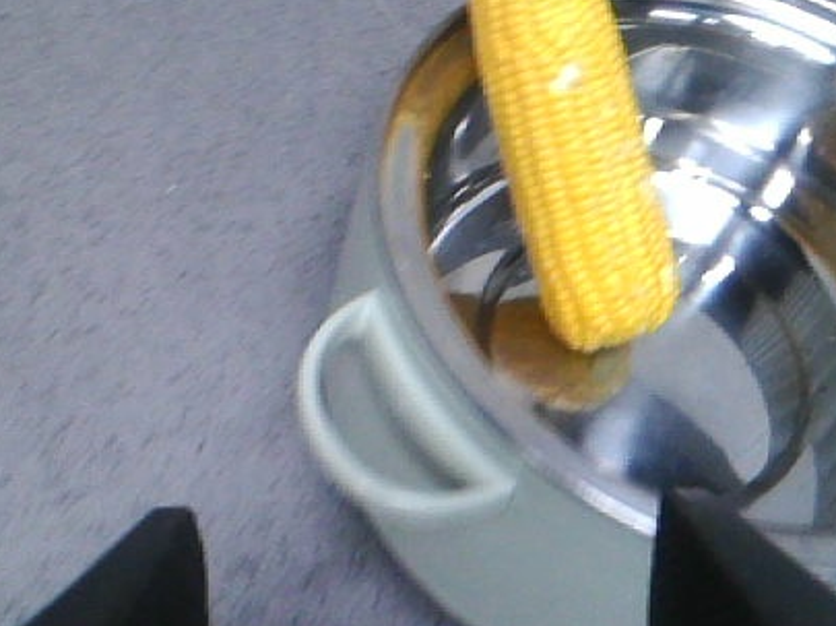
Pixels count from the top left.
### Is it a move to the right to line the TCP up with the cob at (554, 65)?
yes

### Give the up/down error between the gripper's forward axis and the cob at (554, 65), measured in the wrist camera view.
up 2.4 centimeters

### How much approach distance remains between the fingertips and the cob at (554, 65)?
23.4 centimeters

